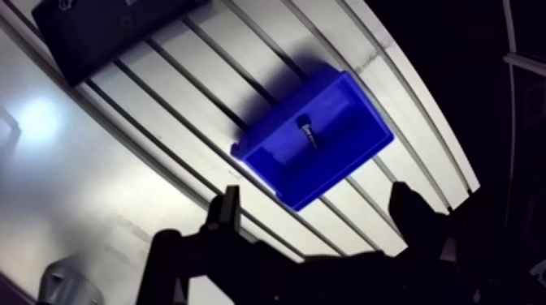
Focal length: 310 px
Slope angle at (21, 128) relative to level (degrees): 0°
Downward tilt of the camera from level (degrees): 64°
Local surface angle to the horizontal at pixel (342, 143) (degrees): 83°
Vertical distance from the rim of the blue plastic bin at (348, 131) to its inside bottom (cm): 7.2 cm
